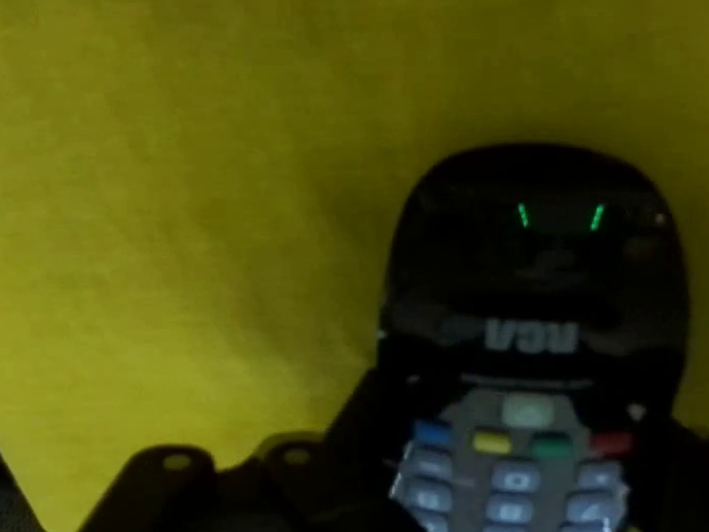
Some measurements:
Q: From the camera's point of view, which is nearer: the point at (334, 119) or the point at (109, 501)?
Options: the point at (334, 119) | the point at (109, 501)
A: the point at (109, 501)
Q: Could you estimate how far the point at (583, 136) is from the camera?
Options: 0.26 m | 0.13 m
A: 0.13 m
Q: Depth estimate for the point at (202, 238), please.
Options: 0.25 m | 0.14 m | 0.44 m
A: 0.14 m
